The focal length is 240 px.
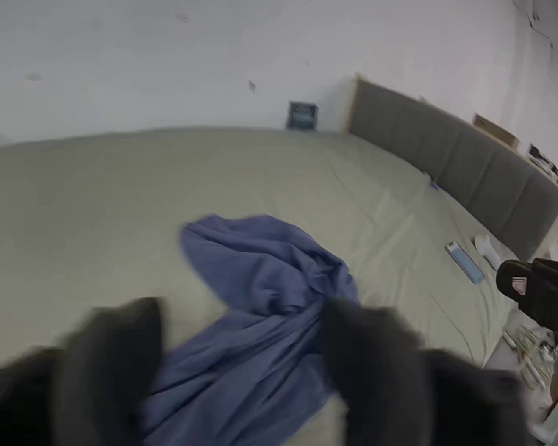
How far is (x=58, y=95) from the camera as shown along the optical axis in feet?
2.025

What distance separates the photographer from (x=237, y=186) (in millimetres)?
713

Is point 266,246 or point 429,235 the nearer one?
point 266,246

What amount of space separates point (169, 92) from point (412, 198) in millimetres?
1082

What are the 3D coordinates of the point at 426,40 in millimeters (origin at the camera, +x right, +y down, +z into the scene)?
(1084, -1181, 1142)

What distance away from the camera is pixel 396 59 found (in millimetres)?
1161

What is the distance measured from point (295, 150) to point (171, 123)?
0.572 meters

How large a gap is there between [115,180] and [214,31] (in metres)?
0.737

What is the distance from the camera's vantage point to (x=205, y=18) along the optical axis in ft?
2.332

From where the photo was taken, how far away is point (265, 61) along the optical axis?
92.6 centimetres

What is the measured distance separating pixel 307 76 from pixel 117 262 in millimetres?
1141

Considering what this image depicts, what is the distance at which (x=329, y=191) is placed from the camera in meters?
0.800

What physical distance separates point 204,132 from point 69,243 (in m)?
0.803

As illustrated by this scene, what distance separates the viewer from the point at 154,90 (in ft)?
2.667

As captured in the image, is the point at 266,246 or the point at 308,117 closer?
the point at 266,246

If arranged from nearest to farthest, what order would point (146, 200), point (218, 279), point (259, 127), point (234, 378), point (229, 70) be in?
point (234, 378) < point (218, 279) < point (146, 200) < point (229, 70) < point (259, 127)

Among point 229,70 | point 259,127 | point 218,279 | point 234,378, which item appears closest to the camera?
point 234,378

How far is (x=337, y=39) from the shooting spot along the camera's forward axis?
97.9cm

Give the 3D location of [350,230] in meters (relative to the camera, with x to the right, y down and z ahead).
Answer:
(0.192, 0.022, 0.637)

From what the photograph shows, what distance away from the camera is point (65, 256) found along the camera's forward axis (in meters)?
0.354

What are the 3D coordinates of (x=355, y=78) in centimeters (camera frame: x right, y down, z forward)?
(45.8, -78.2, 115.2)

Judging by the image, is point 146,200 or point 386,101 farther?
point 386,101

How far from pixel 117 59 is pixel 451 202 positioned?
5.040 feet
